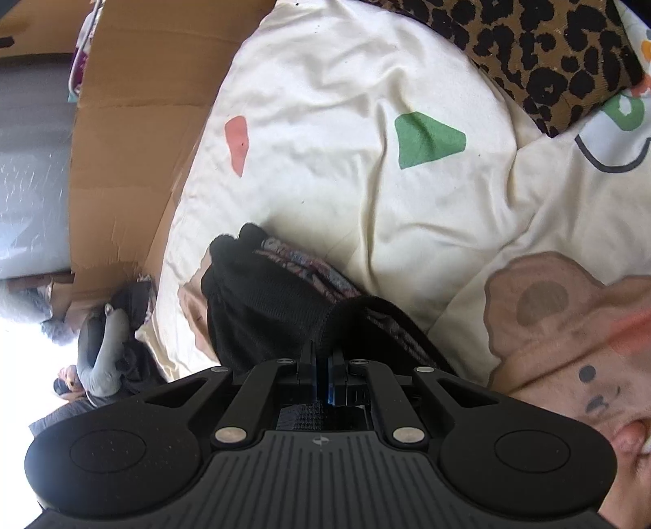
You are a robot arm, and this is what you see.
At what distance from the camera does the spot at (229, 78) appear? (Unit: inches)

From the lens, the spot at (229, 78) is about 12.8 inches away.

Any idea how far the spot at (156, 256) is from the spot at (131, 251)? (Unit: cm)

distance from the spot at (156, 256) to the spot at (131, 251) is roughly 9.2 centimetres

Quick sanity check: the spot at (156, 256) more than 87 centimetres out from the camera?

No.

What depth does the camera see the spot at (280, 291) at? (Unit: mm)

The camera sees the spot at (280, 291) at a depth of 242 millimetres.

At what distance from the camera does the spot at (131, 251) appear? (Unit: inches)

From where the picture was taken, the spot at (131, 251) is about 26.6 inches away.

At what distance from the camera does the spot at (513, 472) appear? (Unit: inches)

Seen from the camera, the spot at (513, 472) lies at a depth of 1.5 inches.

